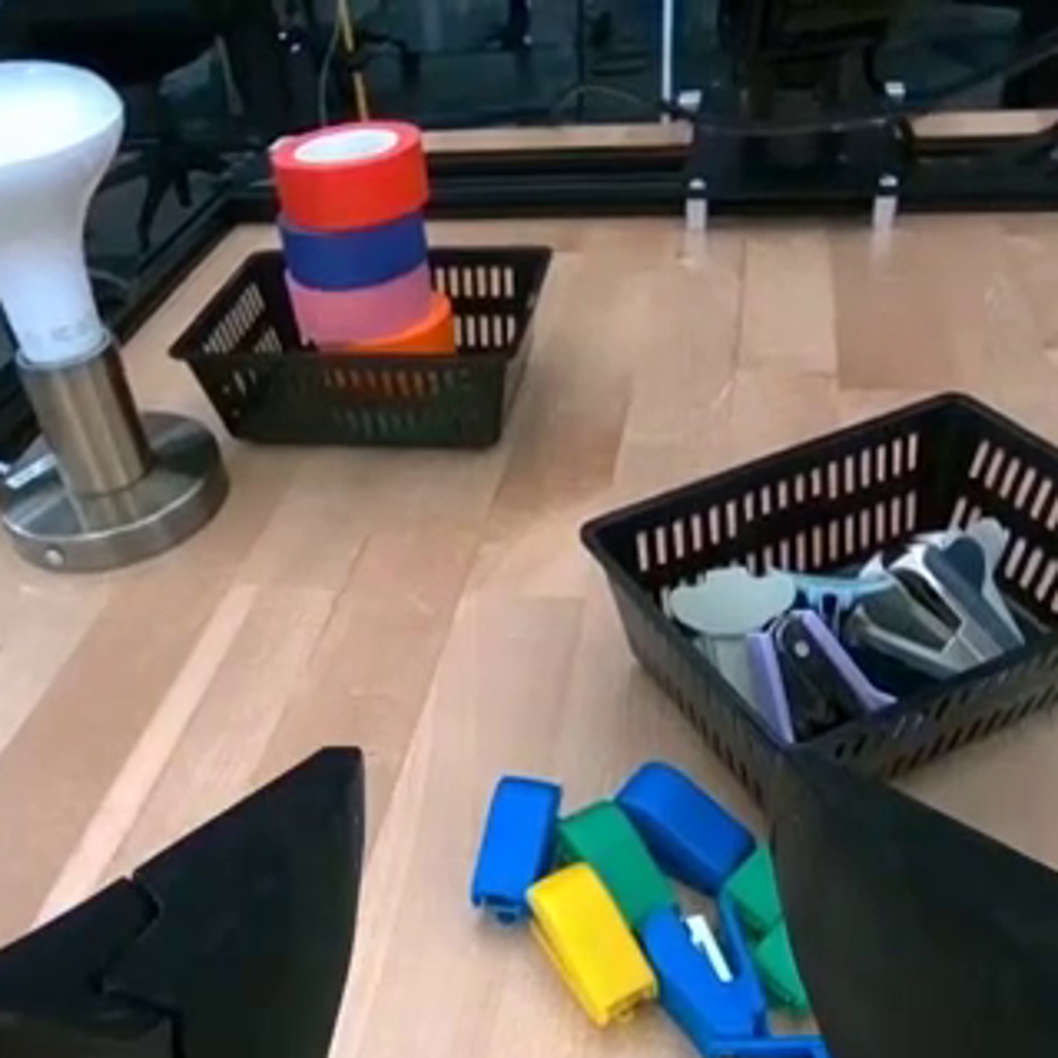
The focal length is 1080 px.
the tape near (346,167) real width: 60 mm
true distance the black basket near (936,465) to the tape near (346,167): 252 mm
